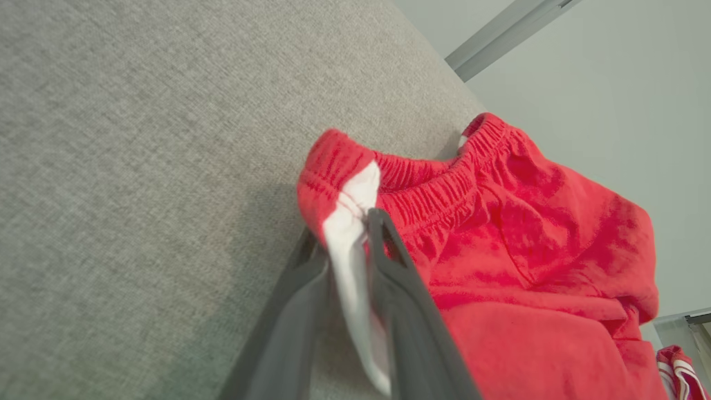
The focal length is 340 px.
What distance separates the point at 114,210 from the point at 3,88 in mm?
41

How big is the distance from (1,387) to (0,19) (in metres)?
0.09

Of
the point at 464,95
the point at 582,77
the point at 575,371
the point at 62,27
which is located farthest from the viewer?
the point at 582,77

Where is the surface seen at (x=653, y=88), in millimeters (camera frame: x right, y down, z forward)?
(524, -197, 608)

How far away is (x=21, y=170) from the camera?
0.08 metres

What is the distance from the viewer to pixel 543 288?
184mm

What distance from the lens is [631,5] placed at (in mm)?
527

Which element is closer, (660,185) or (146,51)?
(146,51)

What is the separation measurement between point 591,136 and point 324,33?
0.72m

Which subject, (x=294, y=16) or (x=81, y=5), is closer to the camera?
(x=81, y=5)

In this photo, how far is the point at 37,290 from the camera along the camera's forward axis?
71 mm

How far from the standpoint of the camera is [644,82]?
60.5cm

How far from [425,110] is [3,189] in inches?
8.33

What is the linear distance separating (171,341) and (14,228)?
0.148 ft

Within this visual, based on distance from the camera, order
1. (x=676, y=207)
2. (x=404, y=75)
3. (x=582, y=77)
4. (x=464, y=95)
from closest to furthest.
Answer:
1. (x=404, y=75)
2. (x=464, y=95)
3. (x=582, y=77)
4. (x=676, y=207)

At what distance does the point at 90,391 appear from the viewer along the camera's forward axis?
72mm

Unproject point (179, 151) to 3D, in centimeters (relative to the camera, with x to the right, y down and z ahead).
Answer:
(-5.5, -1.5, 10.4)

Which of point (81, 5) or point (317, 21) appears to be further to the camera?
point (317, 21)

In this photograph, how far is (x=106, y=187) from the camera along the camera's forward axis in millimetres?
87

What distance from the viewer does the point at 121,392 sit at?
75 mm

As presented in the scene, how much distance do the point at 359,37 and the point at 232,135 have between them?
0.13 m

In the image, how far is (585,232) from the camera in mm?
203

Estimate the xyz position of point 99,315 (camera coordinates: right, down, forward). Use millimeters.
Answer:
(-61, 28, 77)
